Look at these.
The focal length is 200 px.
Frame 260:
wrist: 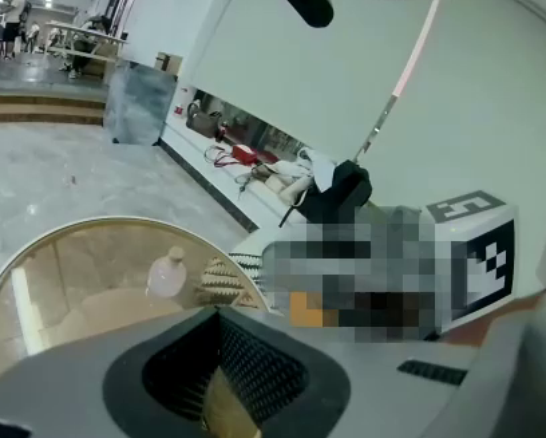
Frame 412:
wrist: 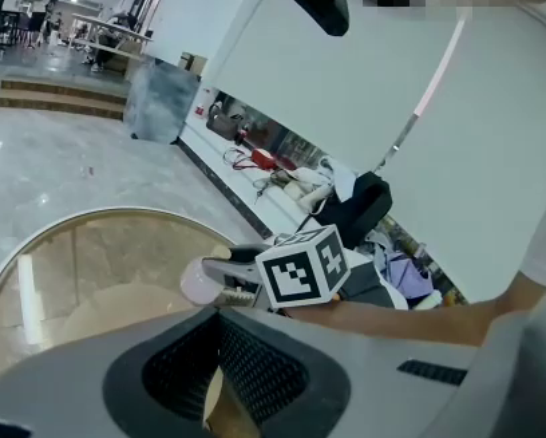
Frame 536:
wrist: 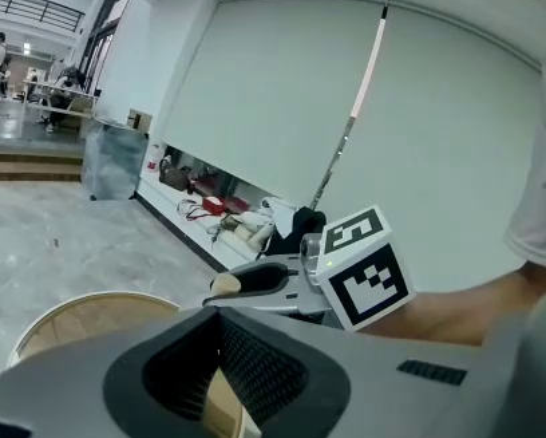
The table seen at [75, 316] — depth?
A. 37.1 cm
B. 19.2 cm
A
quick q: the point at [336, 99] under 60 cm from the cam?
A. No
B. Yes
A
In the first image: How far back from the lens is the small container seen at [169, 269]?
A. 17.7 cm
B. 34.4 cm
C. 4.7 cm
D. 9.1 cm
B
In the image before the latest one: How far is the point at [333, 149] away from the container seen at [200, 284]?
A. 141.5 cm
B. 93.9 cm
A
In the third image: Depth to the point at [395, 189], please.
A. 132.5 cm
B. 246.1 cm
A
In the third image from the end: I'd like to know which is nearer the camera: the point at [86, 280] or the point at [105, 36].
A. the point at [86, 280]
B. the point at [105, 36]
A
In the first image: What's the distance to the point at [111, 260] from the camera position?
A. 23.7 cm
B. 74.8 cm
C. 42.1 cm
C
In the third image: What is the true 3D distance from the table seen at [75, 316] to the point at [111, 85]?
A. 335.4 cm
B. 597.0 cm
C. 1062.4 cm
A
